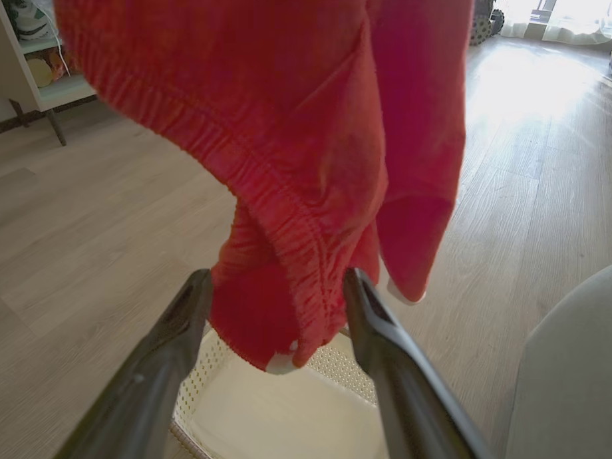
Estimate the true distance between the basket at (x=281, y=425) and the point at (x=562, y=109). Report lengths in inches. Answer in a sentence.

The actual distance between the basket at (x=281, y=425) and the point at (x=562, y=109) is close to 74.0 in.

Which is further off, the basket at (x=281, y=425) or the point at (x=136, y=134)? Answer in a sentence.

Of the basket at (x=281, y=425) and the point at (x=136, y=134), the one sitting further away is the point at (x=136, y=134).

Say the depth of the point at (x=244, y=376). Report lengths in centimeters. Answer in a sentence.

The point at (x=244, y=376) sits 50.1 cm from the camera.

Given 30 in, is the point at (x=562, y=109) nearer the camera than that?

Nope

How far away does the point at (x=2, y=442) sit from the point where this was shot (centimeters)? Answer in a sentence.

The point at (x=2, y=442) lies at roughly 44.2 cm from the camera.

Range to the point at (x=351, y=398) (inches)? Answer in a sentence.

Along the camera's viewing axis, the point at (x=351, y=398) is 18.8 in out.

